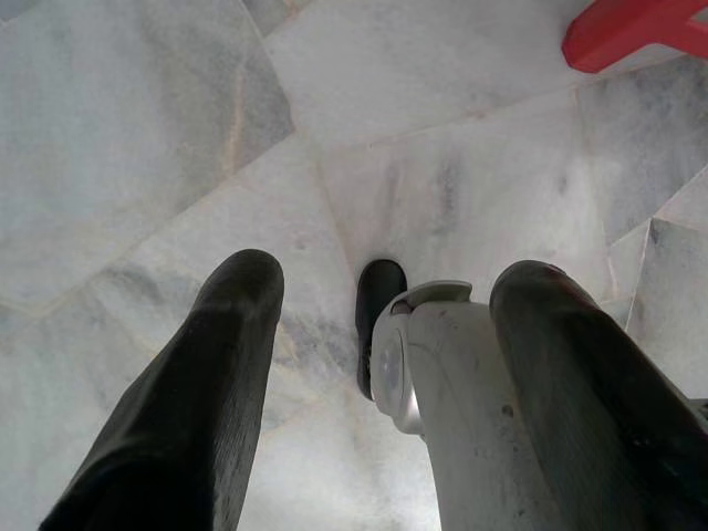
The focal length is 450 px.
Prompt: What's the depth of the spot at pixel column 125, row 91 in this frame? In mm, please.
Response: about 612 mm

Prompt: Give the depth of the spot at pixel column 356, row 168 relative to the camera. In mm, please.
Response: about 631 mm

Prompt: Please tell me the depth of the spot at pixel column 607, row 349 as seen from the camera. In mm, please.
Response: about 67 mm

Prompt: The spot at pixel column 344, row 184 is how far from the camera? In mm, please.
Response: about 632 mm

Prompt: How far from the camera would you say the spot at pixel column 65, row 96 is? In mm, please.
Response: about 609 mm

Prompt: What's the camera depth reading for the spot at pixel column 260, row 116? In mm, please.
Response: about 621 mm

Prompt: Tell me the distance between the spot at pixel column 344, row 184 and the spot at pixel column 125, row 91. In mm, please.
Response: about 323 mm

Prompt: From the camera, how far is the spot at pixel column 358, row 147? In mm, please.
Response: about 630 mm

